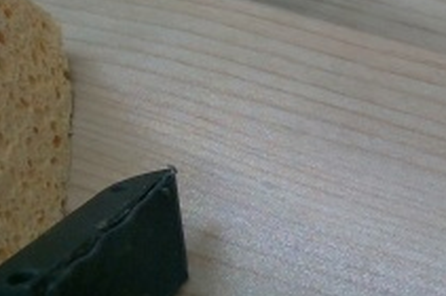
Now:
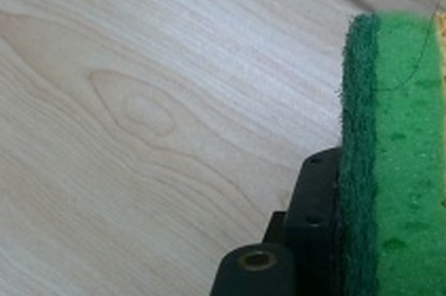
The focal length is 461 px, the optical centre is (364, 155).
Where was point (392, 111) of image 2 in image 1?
out of view
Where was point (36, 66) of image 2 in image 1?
out of view
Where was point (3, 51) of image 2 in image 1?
out of view
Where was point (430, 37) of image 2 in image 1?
out of view
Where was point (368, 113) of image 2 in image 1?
moved
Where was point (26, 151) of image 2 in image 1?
out of view
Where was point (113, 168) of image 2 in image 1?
out of view
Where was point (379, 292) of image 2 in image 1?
out of view
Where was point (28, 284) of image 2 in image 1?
out of view
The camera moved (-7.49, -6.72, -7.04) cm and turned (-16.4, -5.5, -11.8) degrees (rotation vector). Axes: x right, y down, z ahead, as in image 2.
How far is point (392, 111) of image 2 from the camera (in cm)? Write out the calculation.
Match in image 1: out of view, so can't triangulate
Depth ≈ 7.3 cm
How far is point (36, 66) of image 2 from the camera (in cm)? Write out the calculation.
Match in image 1: out of view, so can't triangulate
Depth ≈ 19.4 cm
